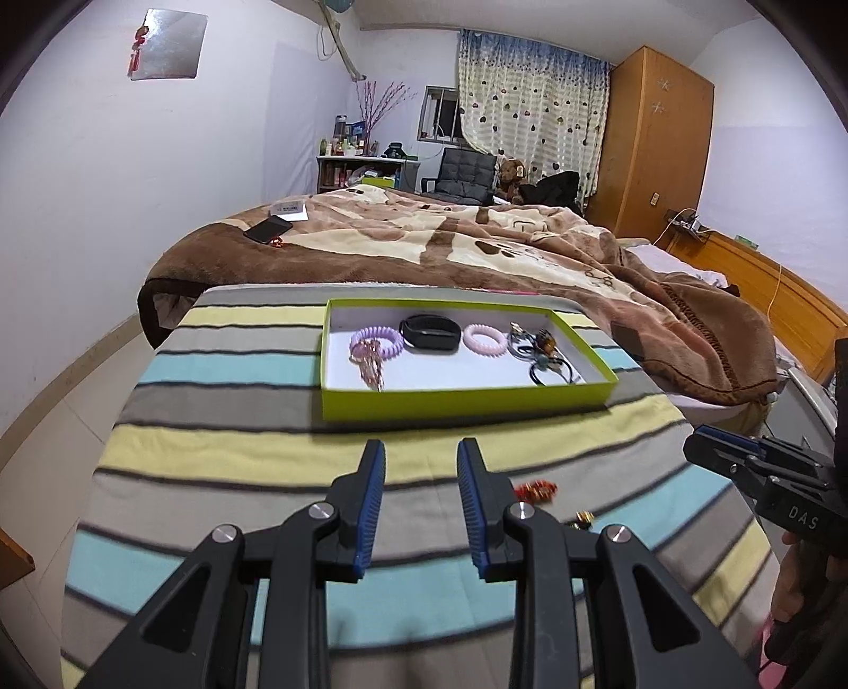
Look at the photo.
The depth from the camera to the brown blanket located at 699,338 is 24.5 in.
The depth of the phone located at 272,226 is 31.3 in.
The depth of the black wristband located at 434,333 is 12.8 in.
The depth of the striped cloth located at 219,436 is 8.1 in.
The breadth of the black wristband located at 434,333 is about 2.5 in.
